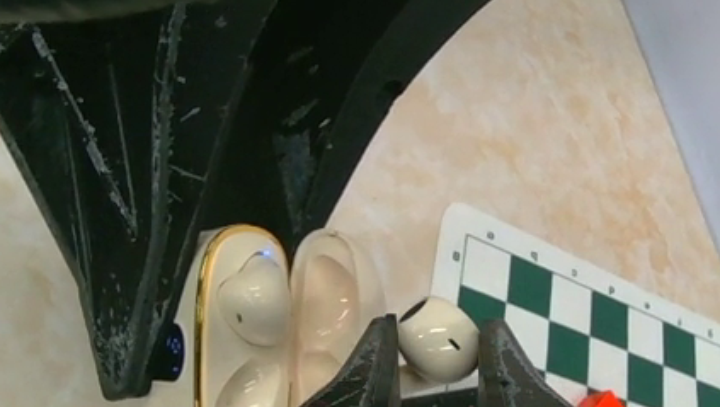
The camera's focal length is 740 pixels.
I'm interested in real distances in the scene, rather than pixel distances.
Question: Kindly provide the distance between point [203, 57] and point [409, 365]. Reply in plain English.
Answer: I get 7cm.

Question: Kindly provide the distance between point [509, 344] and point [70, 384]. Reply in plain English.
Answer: I get 28cm.

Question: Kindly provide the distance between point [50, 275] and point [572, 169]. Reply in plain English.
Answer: I get 37cm.

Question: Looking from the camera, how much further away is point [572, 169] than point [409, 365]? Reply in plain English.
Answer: 42cm farther.

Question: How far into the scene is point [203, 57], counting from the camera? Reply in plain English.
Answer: About 14cm from the camera.

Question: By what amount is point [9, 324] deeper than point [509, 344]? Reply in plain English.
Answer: Estimated 22cm.

